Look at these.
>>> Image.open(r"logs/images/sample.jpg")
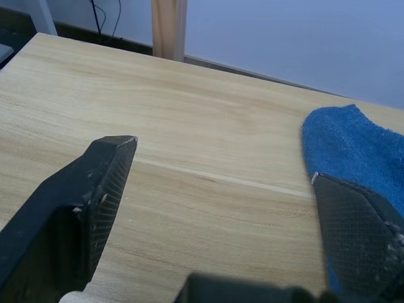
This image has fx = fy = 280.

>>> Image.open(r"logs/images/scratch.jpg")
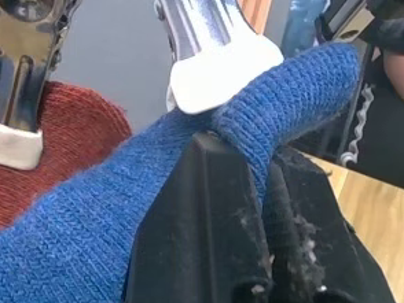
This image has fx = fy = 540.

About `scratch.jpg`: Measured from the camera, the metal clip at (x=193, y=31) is 11 centimeters away.
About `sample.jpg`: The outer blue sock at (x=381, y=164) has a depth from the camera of 22 centimeters.
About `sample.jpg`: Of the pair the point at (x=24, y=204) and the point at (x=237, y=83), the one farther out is the point at (x=237, y=83).
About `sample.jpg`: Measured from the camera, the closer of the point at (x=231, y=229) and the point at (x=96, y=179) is the point at (x=96, y=179).
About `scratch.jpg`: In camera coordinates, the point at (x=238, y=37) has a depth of 11 centimeters.
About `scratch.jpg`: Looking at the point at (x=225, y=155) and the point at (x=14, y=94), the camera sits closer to the point at (x=225, y=155).
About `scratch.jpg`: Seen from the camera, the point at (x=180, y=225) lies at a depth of 7 centimeters.
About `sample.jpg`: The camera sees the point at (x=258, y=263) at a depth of 17 centimeters.
